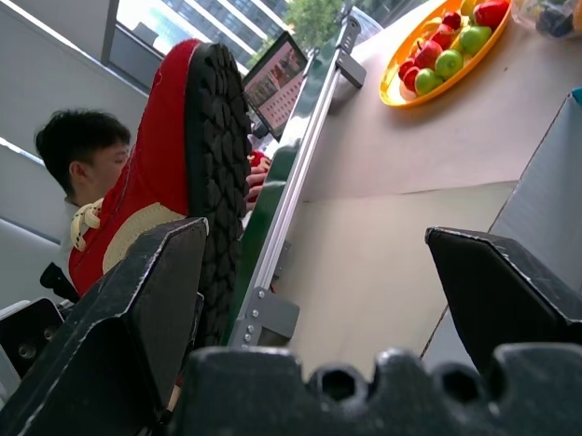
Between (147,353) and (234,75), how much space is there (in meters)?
0.163

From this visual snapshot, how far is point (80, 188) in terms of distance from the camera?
896 mm

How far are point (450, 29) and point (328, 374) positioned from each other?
522mm

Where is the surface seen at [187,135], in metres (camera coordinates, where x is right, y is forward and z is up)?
(-0.045, 0.160, 0.036)

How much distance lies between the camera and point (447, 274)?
94 millimetres

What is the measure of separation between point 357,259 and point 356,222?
54 mm

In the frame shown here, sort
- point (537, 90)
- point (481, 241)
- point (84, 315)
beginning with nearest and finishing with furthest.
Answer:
point (84, 315) → point (481, 241) → point (537, 90)

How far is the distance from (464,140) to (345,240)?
0.165m

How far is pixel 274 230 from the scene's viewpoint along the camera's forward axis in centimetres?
45.4

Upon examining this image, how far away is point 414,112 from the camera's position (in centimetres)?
47.0

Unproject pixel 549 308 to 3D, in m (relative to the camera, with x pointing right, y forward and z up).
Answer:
(0.043, 0.060, -0.015)

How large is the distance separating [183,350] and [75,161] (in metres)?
0.950

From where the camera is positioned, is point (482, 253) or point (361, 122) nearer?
point (482, 253)

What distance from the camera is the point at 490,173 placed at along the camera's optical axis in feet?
1.034

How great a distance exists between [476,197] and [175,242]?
0.976 ft

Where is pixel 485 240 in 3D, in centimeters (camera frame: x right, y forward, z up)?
(4.1, 7.7, -0.5)

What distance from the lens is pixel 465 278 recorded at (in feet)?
0.279

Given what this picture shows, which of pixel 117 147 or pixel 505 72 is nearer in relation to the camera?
pixel 505 72

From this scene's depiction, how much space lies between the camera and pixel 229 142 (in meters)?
0.179

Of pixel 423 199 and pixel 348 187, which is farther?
pixel 348 187

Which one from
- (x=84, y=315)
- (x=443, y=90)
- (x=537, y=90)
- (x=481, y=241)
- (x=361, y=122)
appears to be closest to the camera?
(x=84, y=315)

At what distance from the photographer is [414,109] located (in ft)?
1.558

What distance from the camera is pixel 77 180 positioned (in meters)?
0.888
